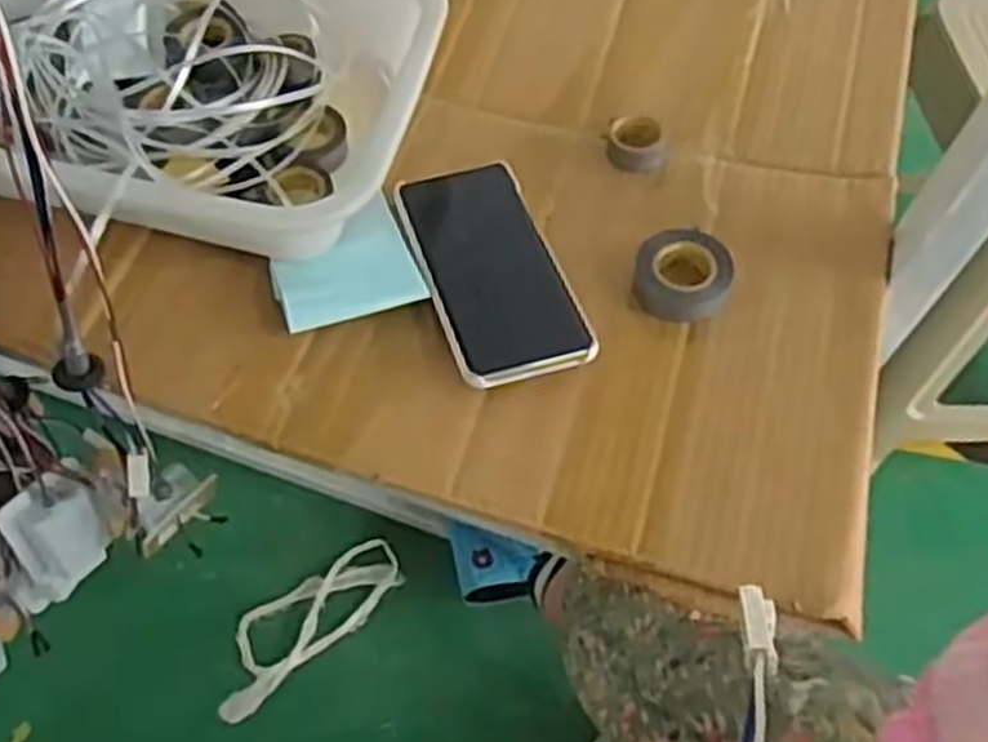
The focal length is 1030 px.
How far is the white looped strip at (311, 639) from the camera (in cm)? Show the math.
Edges: (216, 713), (399, 563)
Actual size ~ 25.6 cm
Apparent size = sqrt((399 - 216)**2 + (713 - 563)**2) = 237 px
Depth = focal length * actual size / apparent size = 1030 * 25.6 / 237 = 111.3 cm
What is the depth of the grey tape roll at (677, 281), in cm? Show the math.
Edges: (632, 276), (734, 276)
Actual size ~ 6.0 cm
Apparent size = 734 - 632 = 102 px
Depth = focal length * actual size / apparent size = 1030 * 6.0 / 102 = 60.6 cm
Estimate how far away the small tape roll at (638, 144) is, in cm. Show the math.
Edges: (605, 145), (665, 145)
Actual size ~ 4.0 cm
Apparent size = 665 - 605 = 60 px
Depth = focal length * actual size / apparent size = 1030 * 4.0 / 60 = 68.7 cm
